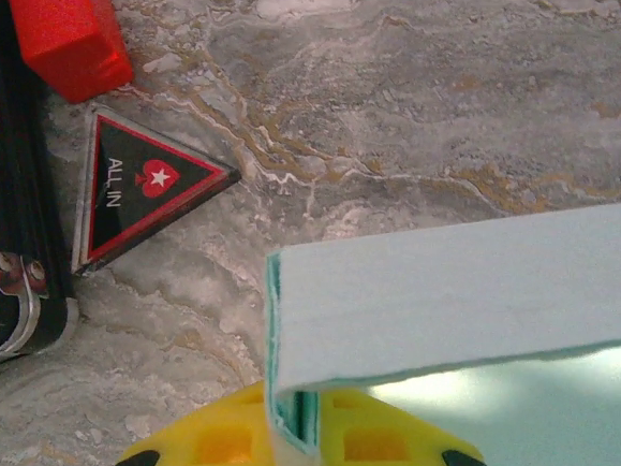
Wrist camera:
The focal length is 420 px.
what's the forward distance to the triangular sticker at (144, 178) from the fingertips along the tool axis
The triangular sticker at (144, 178) is 8.4 centimetres ahead.
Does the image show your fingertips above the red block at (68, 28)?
No.
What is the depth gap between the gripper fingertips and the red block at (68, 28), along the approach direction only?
About 9.9 centimetres, forward only.
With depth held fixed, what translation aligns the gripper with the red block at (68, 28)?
I'd say 8.3 centimetres left and 7.9 centimetres up.
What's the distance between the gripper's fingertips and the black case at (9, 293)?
The gap is 8.5 centimetres.
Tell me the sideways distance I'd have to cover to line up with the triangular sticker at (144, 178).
Roughly 5.8 centimetres left.
